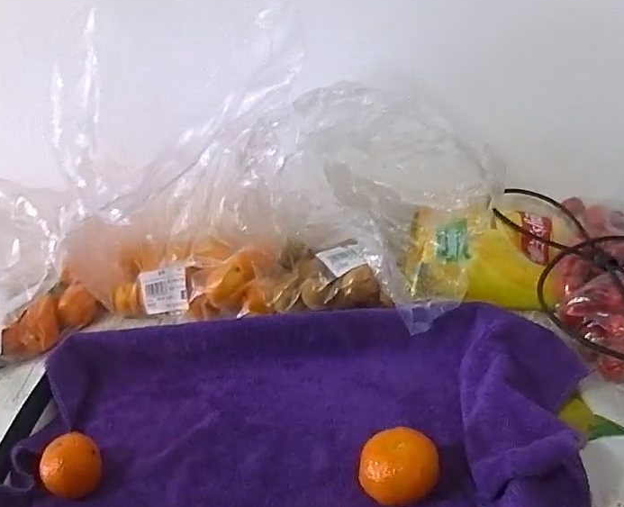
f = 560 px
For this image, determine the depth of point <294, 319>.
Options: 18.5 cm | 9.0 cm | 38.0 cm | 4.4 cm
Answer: 38.0 cm
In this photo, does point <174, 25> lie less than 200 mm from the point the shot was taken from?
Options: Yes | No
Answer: No
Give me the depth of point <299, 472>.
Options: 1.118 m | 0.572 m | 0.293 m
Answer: 0.293 m
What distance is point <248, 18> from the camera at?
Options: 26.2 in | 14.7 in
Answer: 14.7 in
